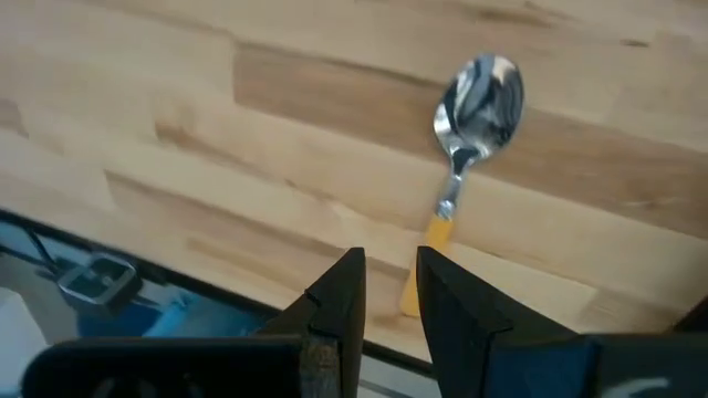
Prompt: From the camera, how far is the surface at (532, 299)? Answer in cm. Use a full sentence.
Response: Measured from the camera, the surface at (532, 299) is 24.5 centimetres away.

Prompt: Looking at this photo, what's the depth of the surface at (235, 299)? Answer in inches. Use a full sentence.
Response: The camera is separated from the surface at (235, 299) by 13.4 inches.

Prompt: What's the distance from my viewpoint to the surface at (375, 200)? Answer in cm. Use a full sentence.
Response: The surface at (375, 200) sits 23.9 centimetres from the camera.

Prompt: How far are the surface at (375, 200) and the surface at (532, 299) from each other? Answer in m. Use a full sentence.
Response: A straight line from the surface at (375, 200) to the surface at (532, 299) would be 0.128 metres long.

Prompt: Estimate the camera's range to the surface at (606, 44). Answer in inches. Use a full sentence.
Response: Measured from the camera, the surface at (606, 44) is 6.3 inches away.

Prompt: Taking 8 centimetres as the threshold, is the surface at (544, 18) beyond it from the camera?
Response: yes

